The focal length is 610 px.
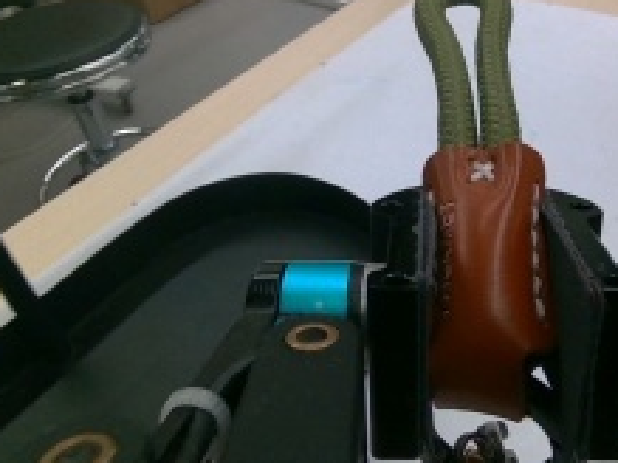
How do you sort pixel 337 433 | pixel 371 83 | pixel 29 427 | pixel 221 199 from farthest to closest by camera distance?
1. pixel 371 83
2. pixel 221 199
3. pixel 29 427
4. pixel 337 433

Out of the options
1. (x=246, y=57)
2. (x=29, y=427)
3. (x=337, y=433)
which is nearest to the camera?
(x=337, y=433)

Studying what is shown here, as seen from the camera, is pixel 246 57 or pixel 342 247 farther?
pixel 246 57

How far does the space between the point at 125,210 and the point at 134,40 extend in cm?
76.5

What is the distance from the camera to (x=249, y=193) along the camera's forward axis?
0.383m

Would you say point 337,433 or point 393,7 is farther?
point 393,7

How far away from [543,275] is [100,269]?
0.302m

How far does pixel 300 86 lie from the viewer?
0.508 meters

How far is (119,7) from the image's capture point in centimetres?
121.2

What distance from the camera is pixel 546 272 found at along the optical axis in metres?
0.085

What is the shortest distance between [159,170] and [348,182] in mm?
157

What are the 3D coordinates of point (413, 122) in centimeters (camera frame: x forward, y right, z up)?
(44.6, 7.8, 8.0)

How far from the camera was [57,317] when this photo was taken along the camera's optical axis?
33.6 centimetres

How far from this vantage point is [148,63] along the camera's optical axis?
2.104 metres

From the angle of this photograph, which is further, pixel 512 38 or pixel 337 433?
pixel 512 38

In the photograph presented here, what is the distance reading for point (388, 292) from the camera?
7.6 centimetres

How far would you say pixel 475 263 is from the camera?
0.085 metres

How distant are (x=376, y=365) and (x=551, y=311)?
1.04 inches

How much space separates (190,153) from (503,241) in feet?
1.411

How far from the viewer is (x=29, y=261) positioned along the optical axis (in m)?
0.432

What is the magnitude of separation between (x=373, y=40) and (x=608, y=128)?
0.762 ft

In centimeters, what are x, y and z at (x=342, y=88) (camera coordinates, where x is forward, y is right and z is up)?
(49.6, 2.9, 11.5)

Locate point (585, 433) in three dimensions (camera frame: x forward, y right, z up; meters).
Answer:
(0.076, 0.036, -0.027)
